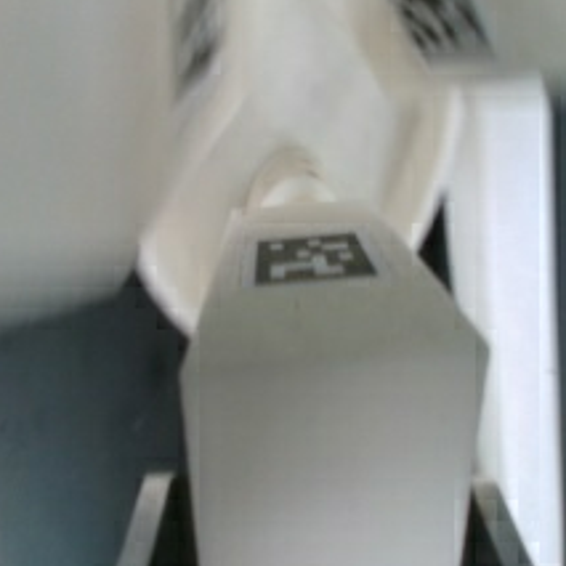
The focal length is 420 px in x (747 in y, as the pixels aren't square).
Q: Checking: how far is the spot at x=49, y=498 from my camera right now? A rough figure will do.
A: approx. 17 cm
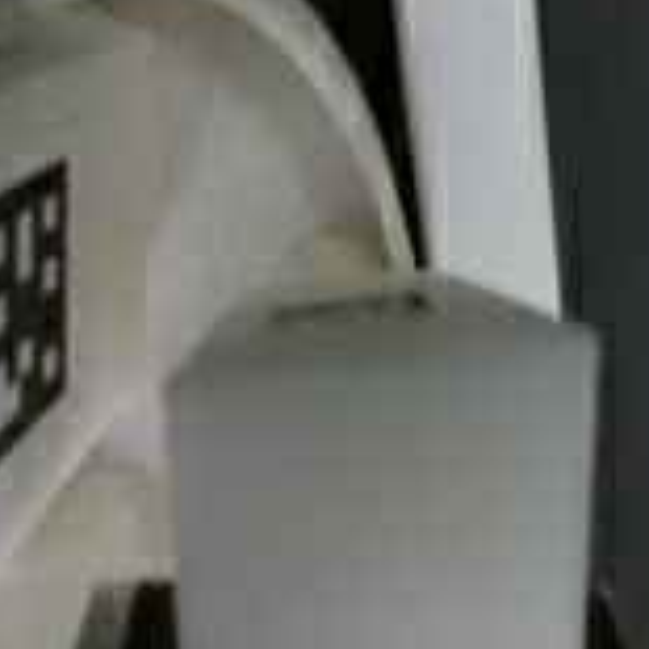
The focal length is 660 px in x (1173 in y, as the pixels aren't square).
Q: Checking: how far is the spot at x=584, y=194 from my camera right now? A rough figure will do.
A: approx. 15 cm
